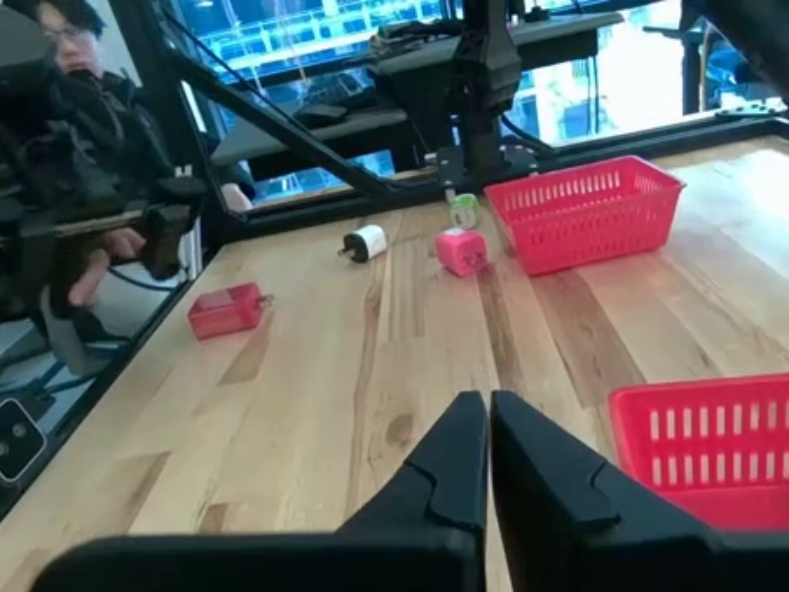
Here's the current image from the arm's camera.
Is the red plug adapter seen at (459, 245) narrower than a width of 3.7 in? (yes/no)

yes

If the red plug adapter seen at (459, 245) stays put, which way does the basket seen at (583, 215) go to reach it, right or left?

left

